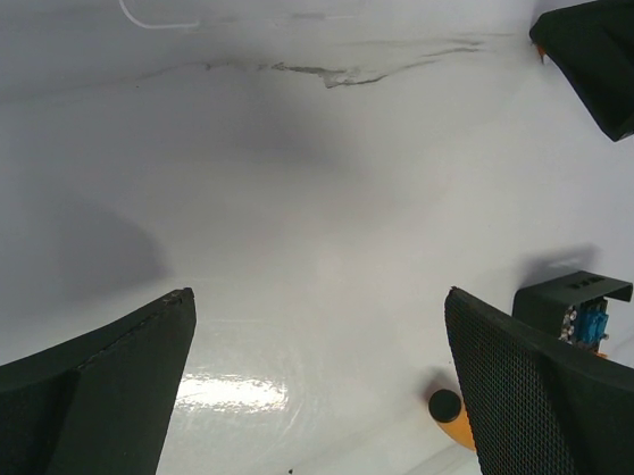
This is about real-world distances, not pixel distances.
The segment joining pixel (259, 63) and pixel (484, 342) has a length of five inches.
The segment joining pixel (13, 52) and pixel (574, 366) has a length of six inches.
The segment joining pixel (151, 161) and pixel (270, 374) has a length of four inches.
Pixel (13, 52) appears at a camera distance of five inches.
Measured from the camera, the farther of pixel (484, 342) and pixel (151, 161) is pixel (151, 161).
Along the camera's viewing axis, pixel (574, 366) is three inches out.
Of pixel (270, 374) and pixel (259, 63), the lower depth value goes to pixel (259, 63).
The distance between the lens and pixel (299, 428) is eight inches.
